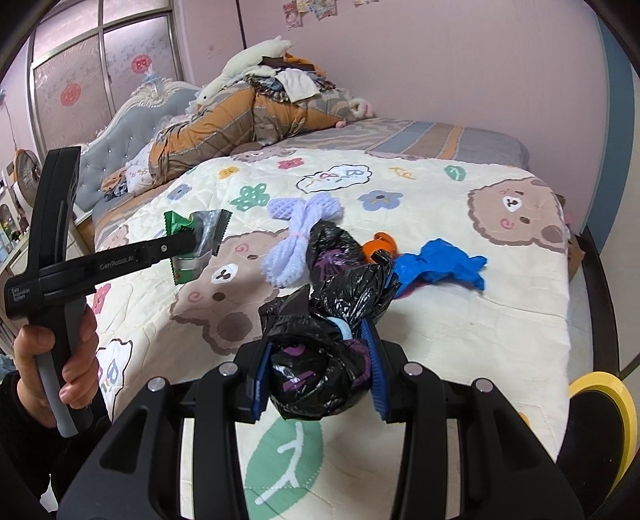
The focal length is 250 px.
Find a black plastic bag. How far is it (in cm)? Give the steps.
Pixel: (334, 251)
Edge pixels: (306, 259), (352, 237)
Apparent span = √((352 - 306)² + (259 - 237)²) = 51 px
True span ≈ 5.5 cm
Distance from the camera = focal length × true span / apparent span = 250 × 5.5 / 51 = 27.0 cm
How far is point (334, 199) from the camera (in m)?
0.387
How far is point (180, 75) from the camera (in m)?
1.486
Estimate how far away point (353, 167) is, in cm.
59.0
